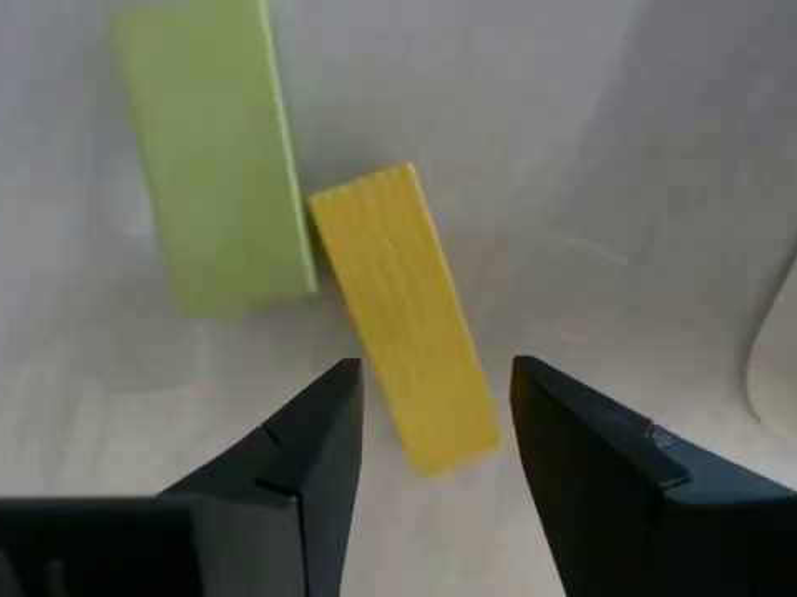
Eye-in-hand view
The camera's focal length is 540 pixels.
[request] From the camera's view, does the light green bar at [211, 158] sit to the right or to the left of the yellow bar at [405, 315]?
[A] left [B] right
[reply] [A]
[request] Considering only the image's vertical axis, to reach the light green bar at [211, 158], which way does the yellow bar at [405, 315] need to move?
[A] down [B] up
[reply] [B]
